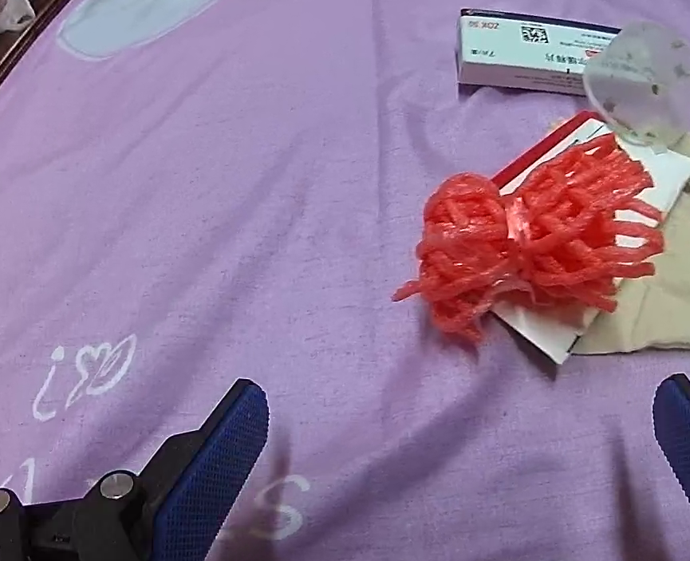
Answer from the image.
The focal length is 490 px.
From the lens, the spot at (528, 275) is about 5.0 inches away.
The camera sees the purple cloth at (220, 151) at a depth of 8.6 inches.
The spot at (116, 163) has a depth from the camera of 8.9 inches.
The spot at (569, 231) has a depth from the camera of 4.5 inches.
